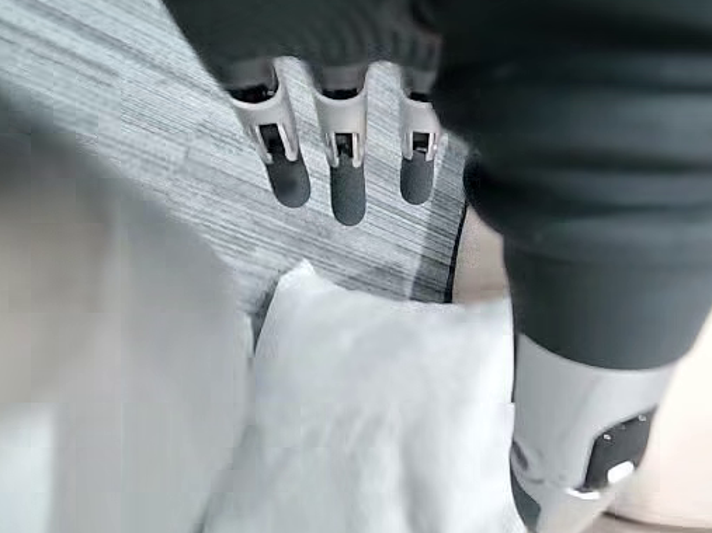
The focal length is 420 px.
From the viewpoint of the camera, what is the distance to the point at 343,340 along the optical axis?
39.2cm

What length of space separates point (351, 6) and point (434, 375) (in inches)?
11.13

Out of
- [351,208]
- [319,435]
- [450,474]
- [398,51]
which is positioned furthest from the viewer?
[319,435]

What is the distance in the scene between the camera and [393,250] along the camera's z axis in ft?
2.174

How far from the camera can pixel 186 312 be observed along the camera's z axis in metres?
0.149

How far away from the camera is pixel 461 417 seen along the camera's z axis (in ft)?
0.939

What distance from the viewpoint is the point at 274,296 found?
0.536 meters

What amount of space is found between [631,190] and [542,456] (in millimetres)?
54

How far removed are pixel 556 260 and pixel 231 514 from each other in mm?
426

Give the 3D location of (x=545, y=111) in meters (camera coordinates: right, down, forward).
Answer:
(0.022, -0.018, 0.048)

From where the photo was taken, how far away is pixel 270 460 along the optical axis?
377 mm

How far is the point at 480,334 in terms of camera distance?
1.049 ft

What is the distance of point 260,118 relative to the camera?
0.458 ft

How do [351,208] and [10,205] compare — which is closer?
[10,205]

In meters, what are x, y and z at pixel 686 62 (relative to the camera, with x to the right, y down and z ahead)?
(0.034, -0.021, 0.042)

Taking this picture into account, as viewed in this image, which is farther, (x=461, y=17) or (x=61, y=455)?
(x=61, y=455)

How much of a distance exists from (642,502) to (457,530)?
17.4cm

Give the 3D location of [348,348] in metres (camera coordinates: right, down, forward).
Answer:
(-0.006, 0.074, 0.381)

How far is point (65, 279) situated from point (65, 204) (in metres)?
0.021

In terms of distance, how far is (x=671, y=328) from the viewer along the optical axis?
5.6 centimetres

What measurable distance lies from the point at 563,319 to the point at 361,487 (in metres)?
0.290

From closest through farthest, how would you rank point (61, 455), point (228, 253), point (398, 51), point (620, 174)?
1. point (620, 174)
2. point (398, 51)
3. point (61, 455)
4. point (228, 253)

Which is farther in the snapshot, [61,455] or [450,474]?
[450,474]
